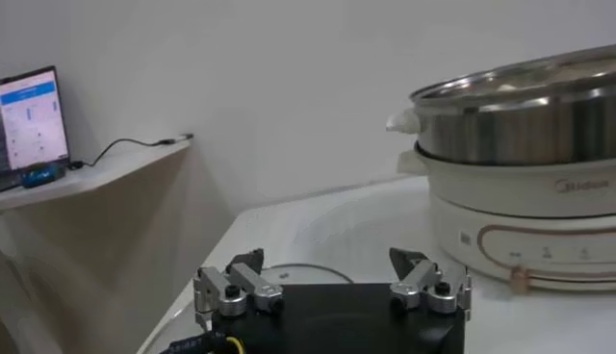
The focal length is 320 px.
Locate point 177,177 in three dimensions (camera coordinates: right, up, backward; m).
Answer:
(-0.351, 0.007, -0.828)

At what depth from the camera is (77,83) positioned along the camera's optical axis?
774 millimetres

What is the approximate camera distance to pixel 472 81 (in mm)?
504

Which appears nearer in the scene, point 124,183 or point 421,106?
point 421,106

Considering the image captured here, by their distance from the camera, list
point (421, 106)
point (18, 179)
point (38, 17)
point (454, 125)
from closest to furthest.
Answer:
point (454, 125), point (421, 106), point (18, 179), point (38, 17)

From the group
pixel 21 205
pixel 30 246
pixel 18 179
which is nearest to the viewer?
pixel 21 205

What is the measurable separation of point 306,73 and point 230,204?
1.270ft

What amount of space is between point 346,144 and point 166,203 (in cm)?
50.9

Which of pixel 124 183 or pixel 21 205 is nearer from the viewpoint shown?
pixel 21 205

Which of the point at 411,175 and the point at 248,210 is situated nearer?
the point at 411,175

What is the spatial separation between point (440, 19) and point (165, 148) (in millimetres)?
648

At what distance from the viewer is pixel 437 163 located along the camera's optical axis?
0.372 m

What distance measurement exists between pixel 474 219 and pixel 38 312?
1.321 metres

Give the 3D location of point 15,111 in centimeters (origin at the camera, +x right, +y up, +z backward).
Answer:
(-71.6, 16.7, -76.0)

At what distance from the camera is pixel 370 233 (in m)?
0.557

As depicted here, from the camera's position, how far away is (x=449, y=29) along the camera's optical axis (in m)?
0.660

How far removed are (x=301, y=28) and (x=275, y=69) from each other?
0.105 metres

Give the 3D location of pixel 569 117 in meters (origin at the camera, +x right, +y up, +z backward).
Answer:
(0.219, 0.053, -0.265)

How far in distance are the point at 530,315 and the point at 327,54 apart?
59.5 centimetres

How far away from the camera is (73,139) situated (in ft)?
2.690

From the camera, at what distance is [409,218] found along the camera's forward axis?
574mm

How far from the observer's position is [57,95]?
749 millimetres

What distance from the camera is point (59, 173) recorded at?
1.899 ft
